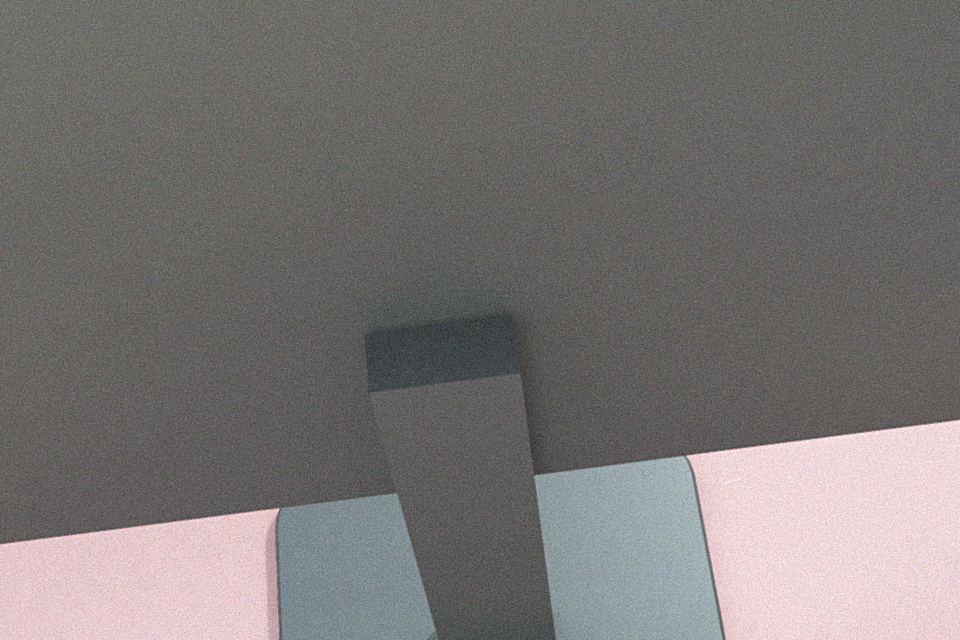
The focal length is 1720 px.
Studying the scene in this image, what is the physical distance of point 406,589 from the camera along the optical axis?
0.871m

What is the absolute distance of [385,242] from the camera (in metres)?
0.589

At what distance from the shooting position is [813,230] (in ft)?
1.995

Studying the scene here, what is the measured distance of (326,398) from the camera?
2.202 ft

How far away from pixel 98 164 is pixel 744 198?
0.215 meters

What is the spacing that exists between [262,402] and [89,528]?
125 mm

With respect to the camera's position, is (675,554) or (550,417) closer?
(550,417)

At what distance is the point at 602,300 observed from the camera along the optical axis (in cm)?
63.2

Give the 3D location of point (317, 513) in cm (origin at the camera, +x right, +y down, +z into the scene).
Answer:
(-8.5, 10.1, 89.8)

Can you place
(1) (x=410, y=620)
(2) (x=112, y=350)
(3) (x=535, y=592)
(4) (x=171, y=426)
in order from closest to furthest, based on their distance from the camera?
(2) (x=112, y=350), (4) (x=171, y=426), (3) (x=535, y=592), (1) (x=410, y=620)

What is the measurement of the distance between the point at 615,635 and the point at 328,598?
14.6 centimetres

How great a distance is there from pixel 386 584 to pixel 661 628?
0.459ft

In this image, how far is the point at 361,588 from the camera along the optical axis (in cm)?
87.3

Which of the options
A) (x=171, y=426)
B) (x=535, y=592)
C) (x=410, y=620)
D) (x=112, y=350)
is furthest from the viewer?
(x=410, y=620)

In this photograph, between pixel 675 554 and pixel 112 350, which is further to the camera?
pixel 675 554

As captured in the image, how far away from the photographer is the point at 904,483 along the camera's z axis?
2.917 ft

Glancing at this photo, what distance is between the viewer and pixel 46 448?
682mm

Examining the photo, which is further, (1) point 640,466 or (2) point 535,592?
(1) point 640,466

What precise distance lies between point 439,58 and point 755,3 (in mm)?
95

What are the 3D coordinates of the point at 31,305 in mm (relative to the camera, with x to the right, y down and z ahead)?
(-156, -5, 599)

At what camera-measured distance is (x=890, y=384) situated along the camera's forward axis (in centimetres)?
70.6

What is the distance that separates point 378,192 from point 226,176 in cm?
5.0

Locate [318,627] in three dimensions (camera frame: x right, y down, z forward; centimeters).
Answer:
(-8.1, 15.4, 86.4)
